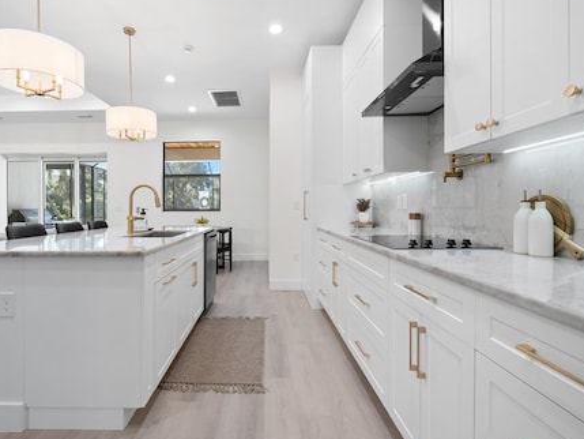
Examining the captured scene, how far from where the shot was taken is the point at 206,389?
2.06m

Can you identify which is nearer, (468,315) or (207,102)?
(468,315)

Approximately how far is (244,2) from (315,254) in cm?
261

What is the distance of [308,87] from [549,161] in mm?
2947

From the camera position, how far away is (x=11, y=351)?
1.57 metres

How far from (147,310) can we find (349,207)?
2.57m

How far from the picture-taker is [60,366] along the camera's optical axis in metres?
1.60

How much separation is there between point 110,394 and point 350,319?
4.94 ft

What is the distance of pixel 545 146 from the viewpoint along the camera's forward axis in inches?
61.2

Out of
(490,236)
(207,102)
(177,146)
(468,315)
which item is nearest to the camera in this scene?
(468,315)

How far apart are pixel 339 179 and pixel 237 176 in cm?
391

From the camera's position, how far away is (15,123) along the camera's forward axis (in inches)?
265

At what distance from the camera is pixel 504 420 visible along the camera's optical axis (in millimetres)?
929

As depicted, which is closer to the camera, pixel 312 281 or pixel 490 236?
pixel 490 236

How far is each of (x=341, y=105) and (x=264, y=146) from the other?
3.69 meters

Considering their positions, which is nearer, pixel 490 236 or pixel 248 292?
pixel 490 236

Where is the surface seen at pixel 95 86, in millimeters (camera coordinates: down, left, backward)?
(-2105, 3116, -4953)

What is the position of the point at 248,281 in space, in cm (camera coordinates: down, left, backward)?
(93, 70, -517)

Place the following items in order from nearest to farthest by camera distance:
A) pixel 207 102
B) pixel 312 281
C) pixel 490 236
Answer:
1. pixel 490 236
2. pixel 312 281
3. pixel 207 102

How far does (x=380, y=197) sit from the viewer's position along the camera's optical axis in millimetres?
3508

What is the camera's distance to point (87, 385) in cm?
162

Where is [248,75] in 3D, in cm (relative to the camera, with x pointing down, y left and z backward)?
(-211, 66, -481)

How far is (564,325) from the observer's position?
75 cm
